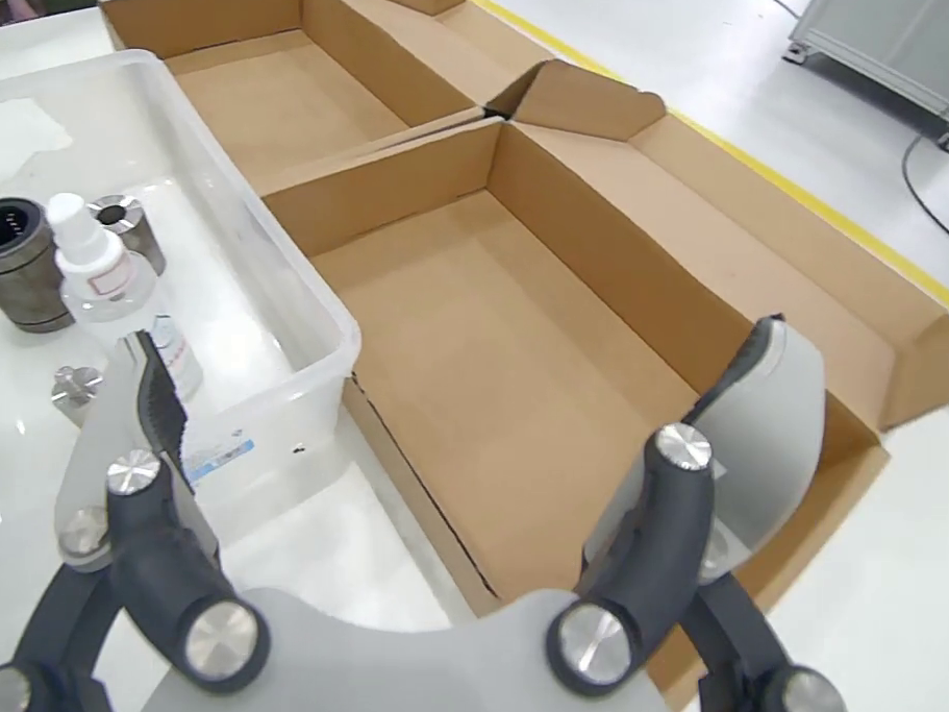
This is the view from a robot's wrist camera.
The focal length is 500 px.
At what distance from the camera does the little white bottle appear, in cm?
roughly 22.2 centimetres
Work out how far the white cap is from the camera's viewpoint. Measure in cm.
roughly 20.8 centimetres
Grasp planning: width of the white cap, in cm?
roughly 2.3 centimetres
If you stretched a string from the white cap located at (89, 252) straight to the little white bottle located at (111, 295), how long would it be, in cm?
roughly 2.3 centimetres
